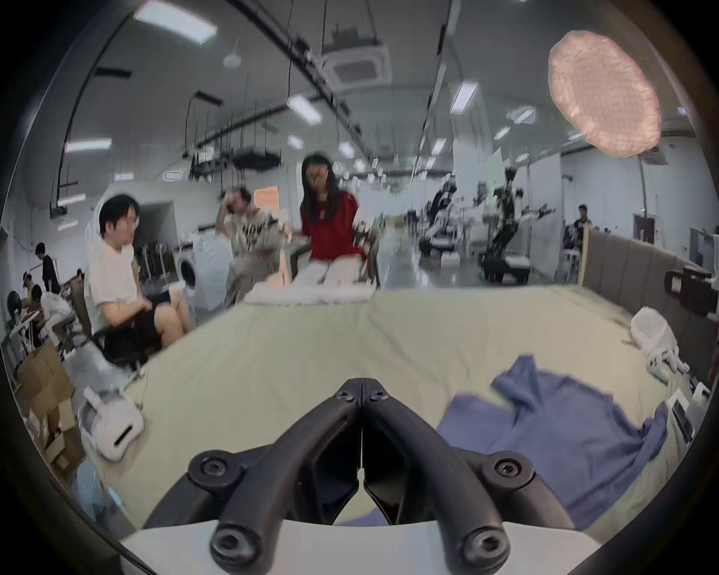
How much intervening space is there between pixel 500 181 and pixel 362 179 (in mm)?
4979

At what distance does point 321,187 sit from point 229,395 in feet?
3.582

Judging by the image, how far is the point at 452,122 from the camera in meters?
4.364

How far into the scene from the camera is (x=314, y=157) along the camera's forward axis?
1033 millimetres

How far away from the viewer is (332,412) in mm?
76

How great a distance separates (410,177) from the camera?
6.481 m

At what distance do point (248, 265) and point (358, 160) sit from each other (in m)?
6.928

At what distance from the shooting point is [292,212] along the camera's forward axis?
6.388 m

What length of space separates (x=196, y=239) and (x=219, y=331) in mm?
1736

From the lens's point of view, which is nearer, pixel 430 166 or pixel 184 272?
pixel 184 272

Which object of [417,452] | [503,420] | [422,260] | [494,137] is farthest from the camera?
[494,137]

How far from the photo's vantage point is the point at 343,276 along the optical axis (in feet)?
3.818

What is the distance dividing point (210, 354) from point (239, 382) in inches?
8.06

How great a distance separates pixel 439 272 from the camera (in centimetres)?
298.4

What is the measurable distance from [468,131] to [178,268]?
6.998 metres

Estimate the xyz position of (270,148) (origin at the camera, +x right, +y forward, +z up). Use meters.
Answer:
(-2.977, 5.650, 4.619)

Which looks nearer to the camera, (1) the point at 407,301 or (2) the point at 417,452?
(2) the point at 417,452

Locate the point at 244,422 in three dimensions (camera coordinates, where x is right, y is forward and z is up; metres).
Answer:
(-0.218, 0.311, -0.255)

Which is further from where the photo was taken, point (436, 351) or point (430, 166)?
point (430, 166)

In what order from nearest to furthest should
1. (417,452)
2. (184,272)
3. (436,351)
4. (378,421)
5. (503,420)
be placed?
(417,452) → (378,421) → (503,420) → (436,351) → (184,272)

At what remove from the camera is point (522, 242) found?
9.692 feet

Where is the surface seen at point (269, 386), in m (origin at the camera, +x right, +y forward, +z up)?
(-0.201, 0.415, -0.219)

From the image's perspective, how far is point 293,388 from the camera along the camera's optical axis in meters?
0.412
